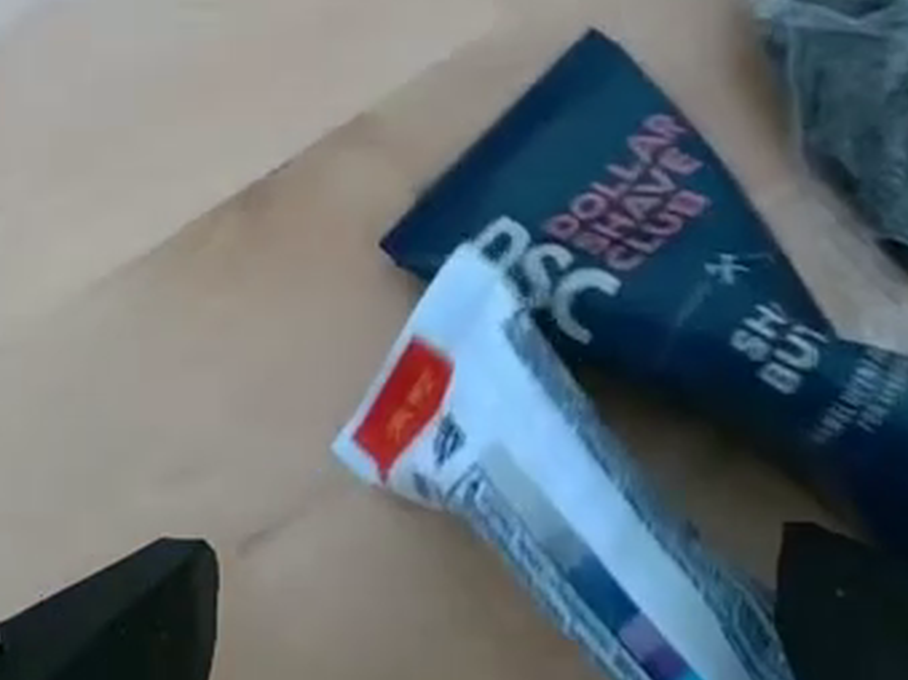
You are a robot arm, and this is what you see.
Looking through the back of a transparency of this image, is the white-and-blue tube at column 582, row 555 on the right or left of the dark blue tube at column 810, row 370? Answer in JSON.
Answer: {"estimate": "right"}
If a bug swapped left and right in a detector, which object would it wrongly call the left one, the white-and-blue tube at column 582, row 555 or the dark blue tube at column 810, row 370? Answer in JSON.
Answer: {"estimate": "the dark blue tube"}
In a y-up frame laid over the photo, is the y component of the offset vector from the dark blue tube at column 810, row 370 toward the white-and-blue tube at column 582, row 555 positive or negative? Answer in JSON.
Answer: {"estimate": "negative"}
